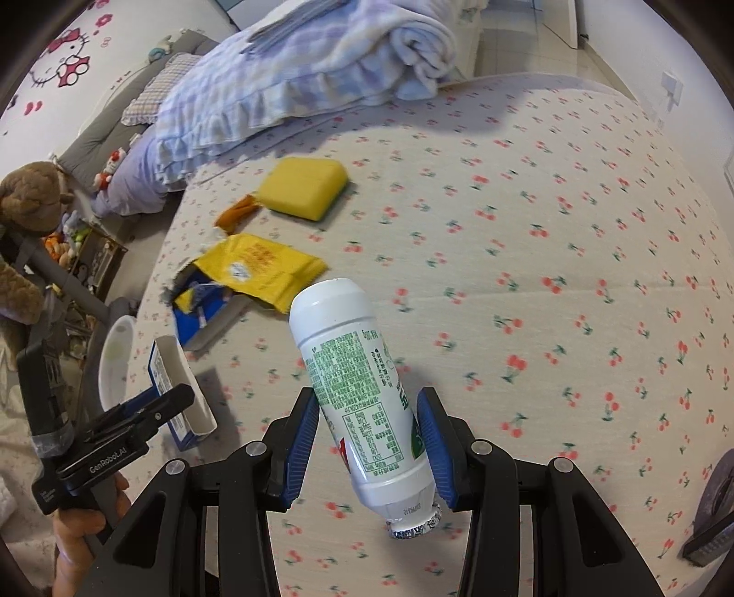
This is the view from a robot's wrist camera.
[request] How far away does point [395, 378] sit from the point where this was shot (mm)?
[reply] 110
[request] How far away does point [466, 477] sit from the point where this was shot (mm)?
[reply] 64
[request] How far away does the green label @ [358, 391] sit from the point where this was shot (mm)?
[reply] 101
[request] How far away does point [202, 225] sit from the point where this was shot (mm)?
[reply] 334
